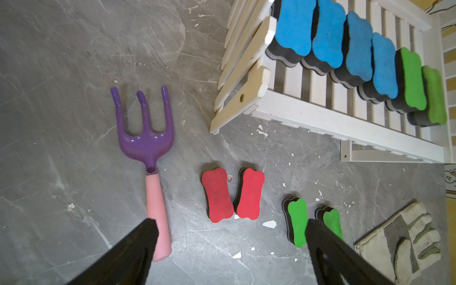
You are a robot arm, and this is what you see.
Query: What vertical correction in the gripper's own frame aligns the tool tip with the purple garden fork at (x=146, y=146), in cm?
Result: 2.3 down
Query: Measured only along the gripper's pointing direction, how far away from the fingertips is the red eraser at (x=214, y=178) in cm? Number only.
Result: 12.3
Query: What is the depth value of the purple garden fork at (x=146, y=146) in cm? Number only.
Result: 22.4
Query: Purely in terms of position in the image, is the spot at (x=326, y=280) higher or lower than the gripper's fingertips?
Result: lower
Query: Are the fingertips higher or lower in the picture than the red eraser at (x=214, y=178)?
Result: lower
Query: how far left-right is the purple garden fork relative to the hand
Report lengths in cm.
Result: 11.6 left
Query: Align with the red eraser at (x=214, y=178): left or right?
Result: left
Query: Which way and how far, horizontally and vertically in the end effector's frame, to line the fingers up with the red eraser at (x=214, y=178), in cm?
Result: 2.1 left and 6.9 down
